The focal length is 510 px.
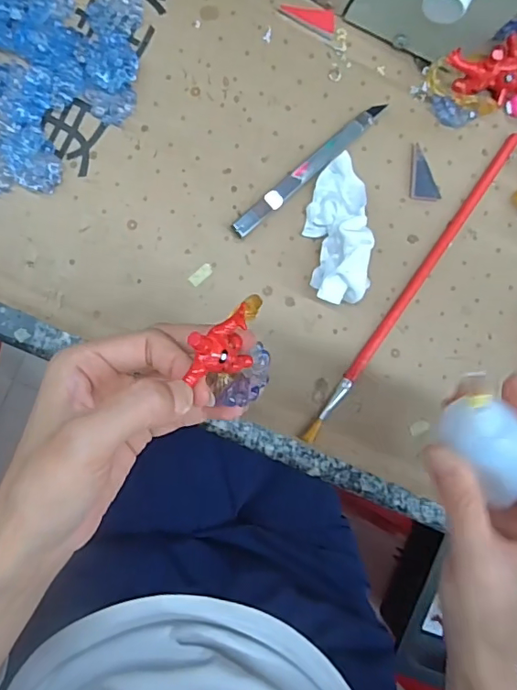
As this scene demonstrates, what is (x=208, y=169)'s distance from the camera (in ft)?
1.12

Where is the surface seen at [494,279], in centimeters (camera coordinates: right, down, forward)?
(16.8, -4.8, 38.6)

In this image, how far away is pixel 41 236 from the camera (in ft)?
1.04

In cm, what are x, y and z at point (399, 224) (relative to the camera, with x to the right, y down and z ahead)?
(9.8, -8.5, 37.1)

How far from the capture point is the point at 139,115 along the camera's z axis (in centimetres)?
33.1

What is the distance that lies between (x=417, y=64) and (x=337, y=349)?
21.1 centimetres

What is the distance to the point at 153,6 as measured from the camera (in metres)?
0.33

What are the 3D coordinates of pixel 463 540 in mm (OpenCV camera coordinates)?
(95, 91, 250)

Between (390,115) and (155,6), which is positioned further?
(390,115)

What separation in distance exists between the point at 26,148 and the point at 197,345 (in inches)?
7.45

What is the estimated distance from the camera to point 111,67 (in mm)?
315

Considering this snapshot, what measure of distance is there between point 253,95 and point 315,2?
0.248ft

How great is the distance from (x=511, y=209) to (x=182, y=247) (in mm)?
240

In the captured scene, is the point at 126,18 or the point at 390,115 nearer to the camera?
the point at 126,18

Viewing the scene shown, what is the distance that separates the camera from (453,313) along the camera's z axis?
14.92 inches

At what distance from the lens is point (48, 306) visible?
12.67 inches

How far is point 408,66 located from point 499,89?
2.61 inches

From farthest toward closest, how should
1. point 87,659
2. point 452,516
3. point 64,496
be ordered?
point 87,659 → point 452,516 → point 64,496

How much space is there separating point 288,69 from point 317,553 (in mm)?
400

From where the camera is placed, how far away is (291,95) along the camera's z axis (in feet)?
1.16

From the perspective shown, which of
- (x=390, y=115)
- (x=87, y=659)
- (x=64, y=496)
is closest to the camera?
(x=64, y=496)

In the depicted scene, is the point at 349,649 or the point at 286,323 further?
the point at 349,649

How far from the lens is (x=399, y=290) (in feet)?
1.21
